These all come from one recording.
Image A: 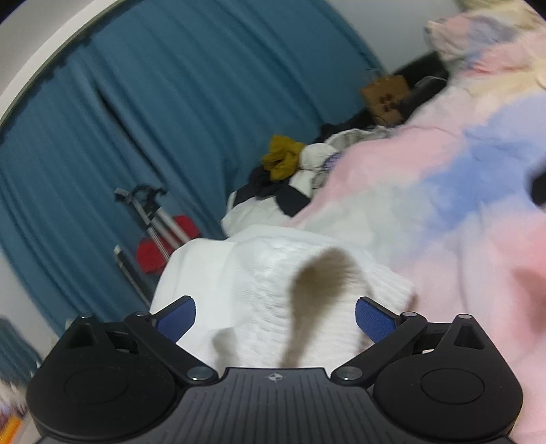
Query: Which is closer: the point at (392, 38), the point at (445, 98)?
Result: point at (445, 98)
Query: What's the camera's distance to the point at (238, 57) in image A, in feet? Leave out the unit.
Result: 4.4
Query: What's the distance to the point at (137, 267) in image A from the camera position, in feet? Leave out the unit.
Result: 4.5
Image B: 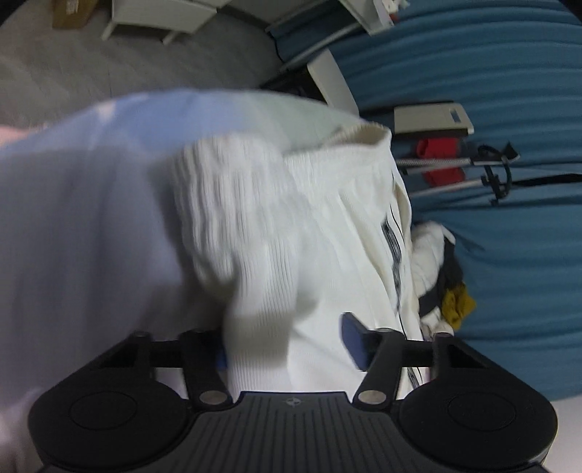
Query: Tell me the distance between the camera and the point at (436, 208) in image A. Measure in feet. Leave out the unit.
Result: 0.8
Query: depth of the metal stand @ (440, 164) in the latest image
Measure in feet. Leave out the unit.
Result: 3.9
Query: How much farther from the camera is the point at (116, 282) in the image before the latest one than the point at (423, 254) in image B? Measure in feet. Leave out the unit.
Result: 0.8
